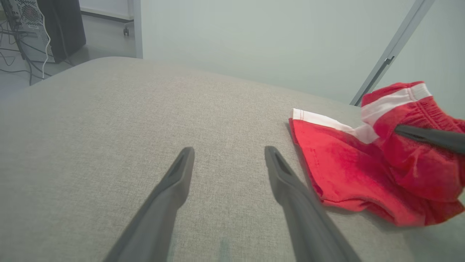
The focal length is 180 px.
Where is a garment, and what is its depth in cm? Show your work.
Pixel: (380, 172)
Endpoints: (369, 93), (402, 225)
Apparent span = sqrt((402 - 369)^2 + (225 - 93)^2) = 136 px
Real span ≈ 16.2 cm
Distance = focal length * real span / apparent span = 180 * 16.2 / 136 = 21.4 cm
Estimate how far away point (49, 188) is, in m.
0.157
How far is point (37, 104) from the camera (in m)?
0.237
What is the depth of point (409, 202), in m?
0.199
